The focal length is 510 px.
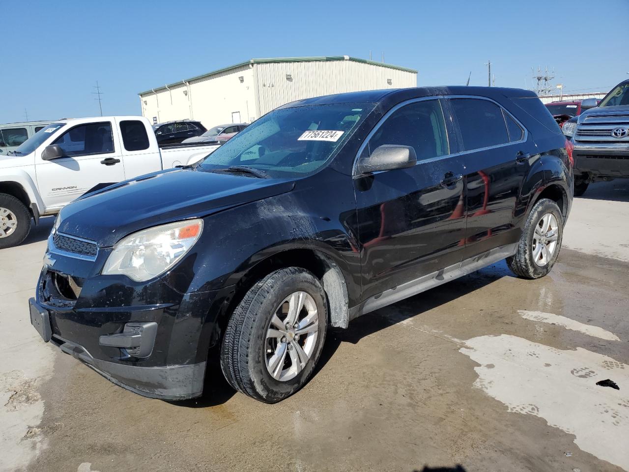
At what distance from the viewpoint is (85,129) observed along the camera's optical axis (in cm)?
786

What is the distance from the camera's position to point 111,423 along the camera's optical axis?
2.88 m

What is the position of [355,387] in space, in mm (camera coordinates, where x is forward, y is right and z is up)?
(3174, 254, -945)

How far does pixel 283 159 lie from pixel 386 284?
112cm

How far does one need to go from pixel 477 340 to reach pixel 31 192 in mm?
6596

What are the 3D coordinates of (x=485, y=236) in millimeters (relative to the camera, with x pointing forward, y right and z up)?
(4215, 1418, -2)

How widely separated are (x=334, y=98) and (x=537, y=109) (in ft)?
7.30

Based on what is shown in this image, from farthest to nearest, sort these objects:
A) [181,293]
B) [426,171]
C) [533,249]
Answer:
[533,249], [426,171], [181,293]

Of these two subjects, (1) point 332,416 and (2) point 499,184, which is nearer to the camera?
(1) point 332,416

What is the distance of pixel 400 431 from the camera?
2.71m

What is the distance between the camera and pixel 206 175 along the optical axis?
3.47 meters

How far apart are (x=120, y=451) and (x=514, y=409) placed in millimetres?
2153

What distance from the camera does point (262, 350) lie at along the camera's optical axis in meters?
2.76

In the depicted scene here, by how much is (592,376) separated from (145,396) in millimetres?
2696

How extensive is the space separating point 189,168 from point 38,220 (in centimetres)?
476

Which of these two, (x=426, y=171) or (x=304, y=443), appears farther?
(x=426, y=171)

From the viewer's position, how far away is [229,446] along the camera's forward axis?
264 cm

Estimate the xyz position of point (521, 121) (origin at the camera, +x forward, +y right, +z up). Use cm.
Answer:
(468, 190, 106)

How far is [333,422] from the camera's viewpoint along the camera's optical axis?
281 cm

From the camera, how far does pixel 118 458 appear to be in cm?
257

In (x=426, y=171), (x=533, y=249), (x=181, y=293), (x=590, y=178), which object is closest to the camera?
(x=181, y=293)

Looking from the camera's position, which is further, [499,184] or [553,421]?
[499,184]

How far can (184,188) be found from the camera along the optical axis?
3.15 m
